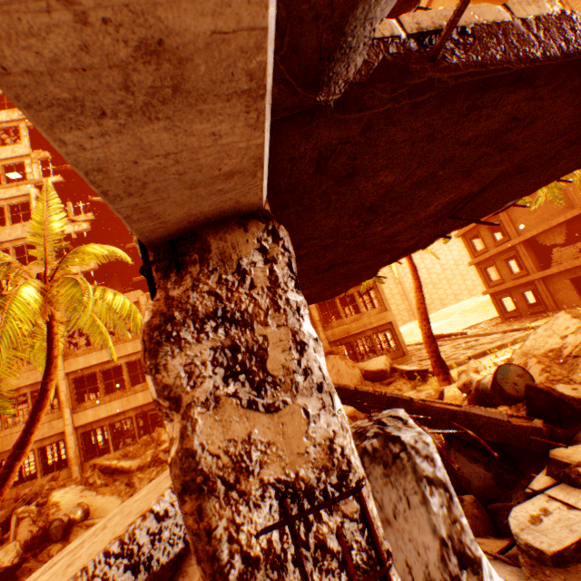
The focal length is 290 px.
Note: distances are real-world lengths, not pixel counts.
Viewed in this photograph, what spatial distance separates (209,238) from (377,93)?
3.00 feet

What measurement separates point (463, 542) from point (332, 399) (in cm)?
118

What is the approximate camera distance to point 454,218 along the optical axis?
307cm

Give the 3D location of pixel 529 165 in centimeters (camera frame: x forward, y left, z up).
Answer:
(243, -200, 104)

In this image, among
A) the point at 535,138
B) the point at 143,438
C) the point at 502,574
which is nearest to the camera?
the point at 535,138

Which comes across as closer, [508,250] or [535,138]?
[535,138]

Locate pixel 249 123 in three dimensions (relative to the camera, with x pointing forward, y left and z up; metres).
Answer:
(0.66, 0.09, 0.38)

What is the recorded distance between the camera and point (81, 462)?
614 inches

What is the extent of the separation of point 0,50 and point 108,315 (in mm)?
11283

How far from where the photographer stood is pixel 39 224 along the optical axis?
728cm

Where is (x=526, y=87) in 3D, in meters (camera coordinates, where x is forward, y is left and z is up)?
(1.37, -1.11, 0.96)

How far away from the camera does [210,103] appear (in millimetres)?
581

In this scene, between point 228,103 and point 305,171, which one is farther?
point 305,171

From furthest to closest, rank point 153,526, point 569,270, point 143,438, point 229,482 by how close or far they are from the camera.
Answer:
point 569,270 → point 143,438 → point 153,526 → point 229,482

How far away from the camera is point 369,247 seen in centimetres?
319

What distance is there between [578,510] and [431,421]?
188 centimetres

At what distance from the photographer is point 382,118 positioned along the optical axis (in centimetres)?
126

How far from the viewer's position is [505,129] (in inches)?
66.0

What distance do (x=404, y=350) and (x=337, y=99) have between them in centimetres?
1980

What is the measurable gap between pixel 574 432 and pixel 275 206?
4736 mm

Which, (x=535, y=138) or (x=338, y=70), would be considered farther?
(x=535, y=138)

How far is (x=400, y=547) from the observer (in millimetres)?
1434

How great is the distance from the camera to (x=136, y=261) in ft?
87.2
